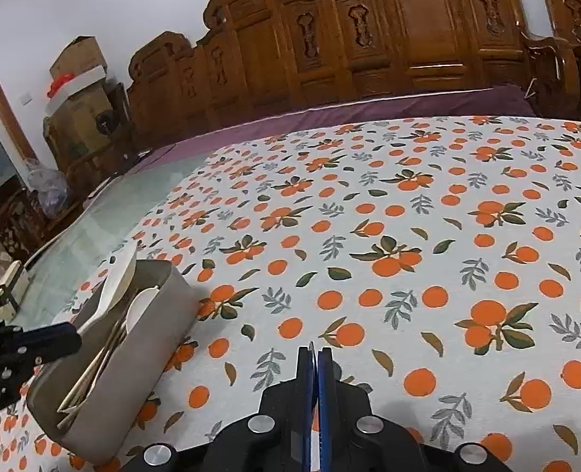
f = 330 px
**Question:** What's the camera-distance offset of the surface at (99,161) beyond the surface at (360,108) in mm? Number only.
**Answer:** 685

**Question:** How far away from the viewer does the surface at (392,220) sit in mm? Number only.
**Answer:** 330

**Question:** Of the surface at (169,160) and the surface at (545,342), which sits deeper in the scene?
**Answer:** surface at (169,160)

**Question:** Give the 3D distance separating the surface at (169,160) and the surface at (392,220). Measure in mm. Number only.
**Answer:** 1349

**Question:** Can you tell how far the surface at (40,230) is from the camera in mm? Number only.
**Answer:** 1330

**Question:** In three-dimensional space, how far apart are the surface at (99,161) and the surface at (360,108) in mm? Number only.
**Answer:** 1558

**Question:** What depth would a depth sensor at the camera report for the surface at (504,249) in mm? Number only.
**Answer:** 245

